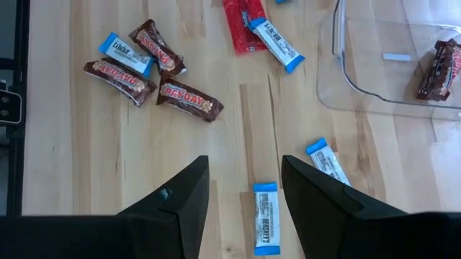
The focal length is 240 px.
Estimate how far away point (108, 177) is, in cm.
33.0
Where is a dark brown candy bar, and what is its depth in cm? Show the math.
Location: (178, 94)
Opposite edges: (160, 90), (221, 111)
Size in pixels = √((221 - 160)² + (111 - 90)²) = 65 px
True size ≈ 9.1 cm
Distance = focal length · true size / size in pixels = 240 · 9.1 / 65 = 33.6 cm
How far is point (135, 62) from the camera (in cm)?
33.1
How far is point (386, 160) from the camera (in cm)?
33.1
